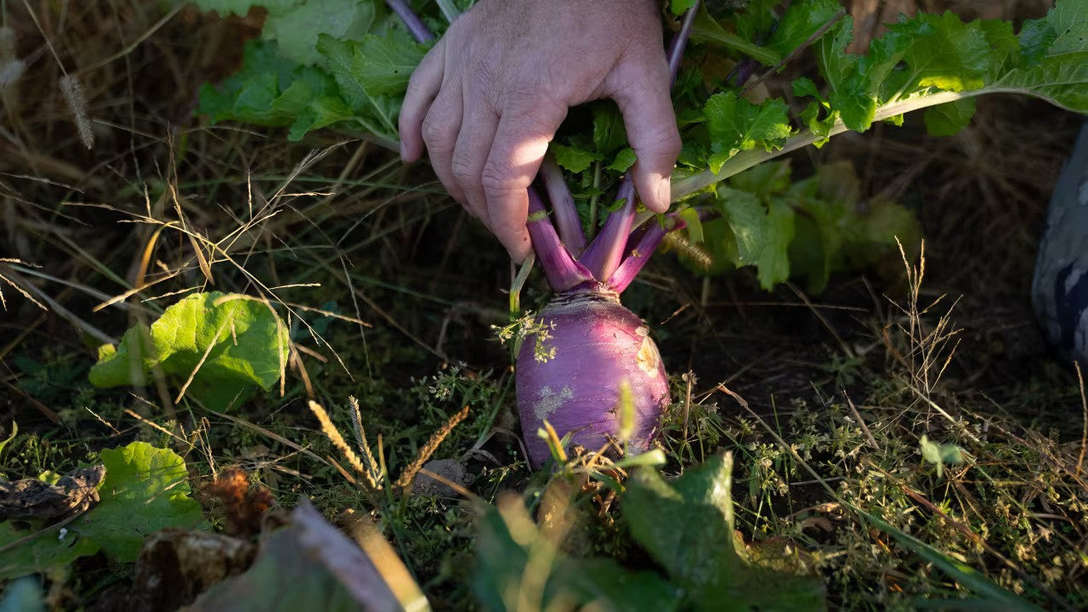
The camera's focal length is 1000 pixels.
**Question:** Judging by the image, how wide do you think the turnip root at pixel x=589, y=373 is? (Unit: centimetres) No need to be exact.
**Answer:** around 9cm

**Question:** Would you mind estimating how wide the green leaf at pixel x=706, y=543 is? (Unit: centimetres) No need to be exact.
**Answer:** around 8cm

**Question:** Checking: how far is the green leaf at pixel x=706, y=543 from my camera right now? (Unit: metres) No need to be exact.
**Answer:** around 0.46m

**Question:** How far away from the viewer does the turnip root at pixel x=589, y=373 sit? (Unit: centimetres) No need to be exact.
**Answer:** around 57cm

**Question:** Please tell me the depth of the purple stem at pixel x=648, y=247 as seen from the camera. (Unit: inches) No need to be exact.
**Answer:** around 25in

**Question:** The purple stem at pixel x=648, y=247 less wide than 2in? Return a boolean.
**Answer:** true

